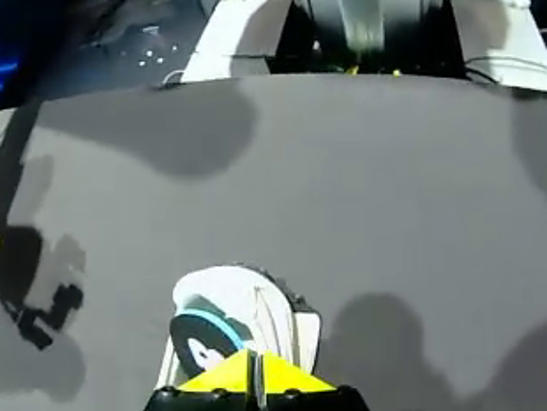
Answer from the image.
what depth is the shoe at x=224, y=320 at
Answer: 19.6 cm
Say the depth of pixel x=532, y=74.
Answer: 57.9 cm
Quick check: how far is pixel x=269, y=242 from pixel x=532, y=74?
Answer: 64.3 cm
